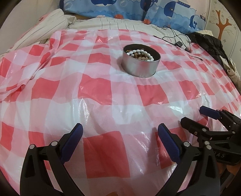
the surface at (150, 94) farther than the surface at (74, 108) by (m)	0.057
the surface at (79, 89)/the surface at (127, 136) farther from lens	surface at (79, 89)
the red-and-white checked plastic sheet at (105, 108) vs the surface at (128, 174) farther	red-and-white checked plastic sheet at (105, 108)
